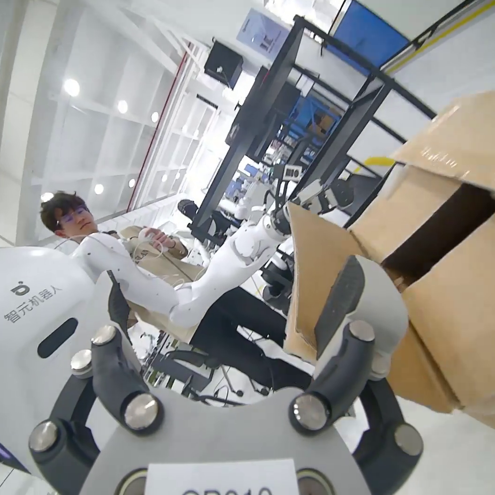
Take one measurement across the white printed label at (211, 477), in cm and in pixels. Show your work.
True size ≈ 3.1 cm
Opposite edges: (146, 477), (296, 477)
Apparent size = 296 − 146 = 150 px
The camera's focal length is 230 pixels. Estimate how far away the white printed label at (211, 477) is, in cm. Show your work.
Depth = focal length × true size / apparent size = 230 × 3.1 / 150 = 4.8 cm
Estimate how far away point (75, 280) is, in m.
0.36
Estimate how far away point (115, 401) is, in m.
0.06
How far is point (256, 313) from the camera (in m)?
1.01
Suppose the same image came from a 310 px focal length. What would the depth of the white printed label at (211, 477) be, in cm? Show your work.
Depth = focal length × true size / apparent size = 310 × 3.1 / 150 = 6.4 cm
